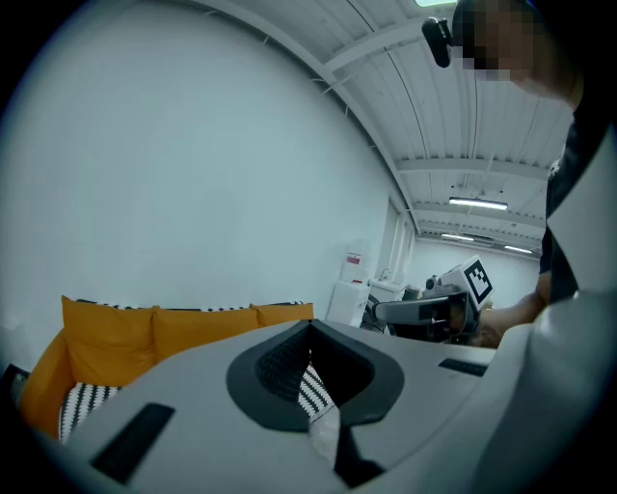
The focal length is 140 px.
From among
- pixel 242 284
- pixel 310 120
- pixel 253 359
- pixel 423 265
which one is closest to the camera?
pixel 253 359

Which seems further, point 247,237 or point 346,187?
point 346,187

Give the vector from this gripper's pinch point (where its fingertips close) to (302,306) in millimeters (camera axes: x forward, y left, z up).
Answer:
(919, 48, -384)

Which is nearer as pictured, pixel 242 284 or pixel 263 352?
pixel 263 352

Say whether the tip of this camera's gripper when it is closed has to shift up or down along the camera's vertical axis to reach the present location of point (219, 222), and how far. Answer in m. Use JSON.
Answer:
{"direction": "up", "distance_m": 0.191}

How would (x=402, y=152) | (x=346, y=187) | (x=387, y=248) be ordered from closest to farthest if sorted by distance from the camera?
(x=346, y=187)
(x=402, y=152)
(x=387, y=248)

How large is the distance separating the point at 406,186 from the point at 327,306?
3.199 meters

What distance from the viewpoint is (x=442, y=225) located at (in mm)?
3984

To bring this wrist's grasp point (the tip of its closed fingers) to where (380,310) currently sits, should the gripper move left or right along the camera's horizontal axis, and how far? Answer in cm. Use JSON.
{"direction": "right", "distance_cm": 9.1}

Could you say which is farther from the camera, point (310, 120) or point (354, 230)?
point (354, 230)

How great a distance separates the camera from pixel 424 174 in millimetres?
2180

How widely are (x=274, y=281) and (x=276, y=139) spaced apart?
3.323ft

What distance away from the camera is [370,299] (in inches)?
78.95

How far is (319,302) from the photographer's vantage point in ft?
4.672

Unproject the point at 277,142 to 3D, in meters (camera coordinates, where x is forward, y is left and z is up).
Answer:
(0.874, 0.212, 0.731)

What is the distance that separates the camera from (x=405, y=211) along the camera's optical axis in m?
3.505

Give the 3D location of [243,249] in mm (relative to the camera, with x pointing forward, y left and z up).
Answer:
(845, 392, -13)

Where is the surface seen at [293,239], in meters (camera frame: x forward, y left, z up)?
(1.095, 0.107, 0.057)

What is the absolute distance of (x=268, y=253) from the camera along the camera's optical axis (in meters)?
0.968

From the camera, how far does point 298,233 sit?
1.119 meters

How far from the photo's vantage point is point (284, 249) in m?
1.054

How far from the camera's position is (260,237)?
915 millimetres

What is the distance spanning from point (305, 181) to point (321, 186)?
0.192 m

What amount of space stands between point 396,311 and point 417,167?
2780 mm

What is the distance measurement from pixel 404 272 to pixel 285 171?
5.254 meters

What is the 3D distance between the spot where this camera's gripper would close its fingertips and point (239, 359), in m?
0.069

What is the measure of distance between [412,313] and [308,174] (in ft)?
3.859
